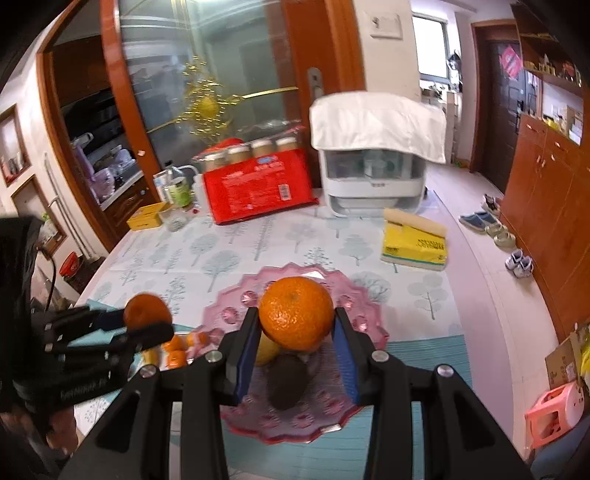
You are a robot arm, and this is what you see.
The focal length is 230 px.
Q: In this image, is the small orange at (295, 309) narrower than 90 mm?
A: yes
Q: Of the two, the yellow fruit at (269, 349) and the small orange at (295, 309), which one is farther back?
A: the yellow fruit
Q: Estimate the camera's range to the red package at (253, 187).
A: around 568 mm
